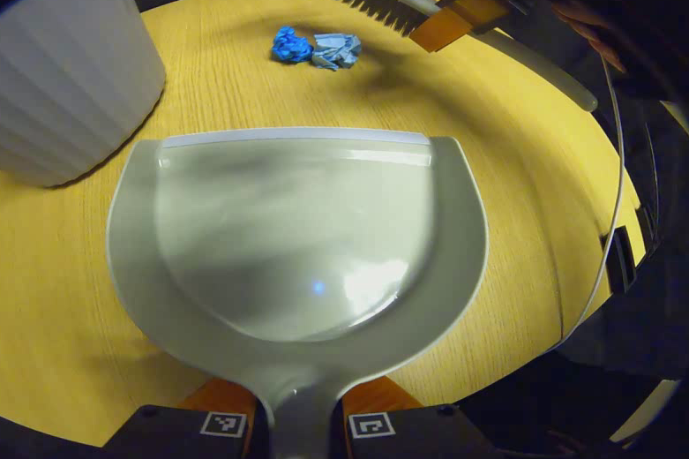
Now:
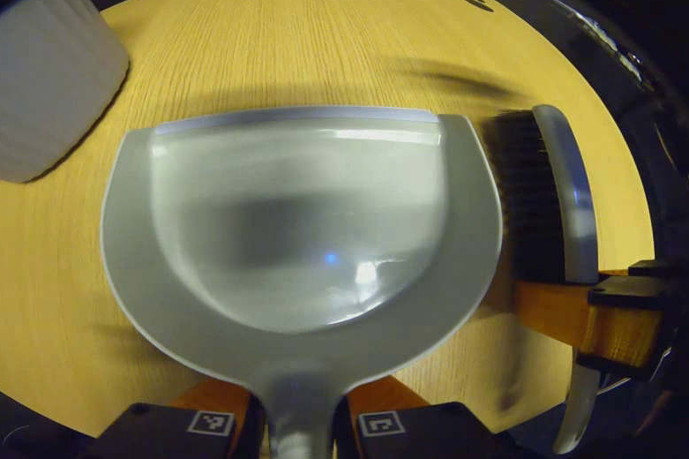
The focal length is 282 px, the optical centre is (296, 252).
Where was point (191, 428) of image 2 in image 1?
on the gripper
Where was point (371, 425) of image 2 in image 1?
on the gripper
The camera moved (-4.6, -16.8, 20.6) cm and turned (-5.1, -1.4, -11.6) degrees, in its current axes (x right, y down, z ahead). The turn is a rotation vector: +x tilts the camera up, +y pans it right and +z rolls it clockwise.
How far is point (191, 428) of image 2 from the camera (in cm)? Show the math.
Match in image 1: it moves with the camera, so can't triangulate
Estimated depth ≈ 6.3 cm
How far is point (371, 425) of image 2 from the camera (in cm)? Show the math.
Match in image 1: it moves with the camera, so can't triangulate
Estimated depth ≈ 6.7 cm
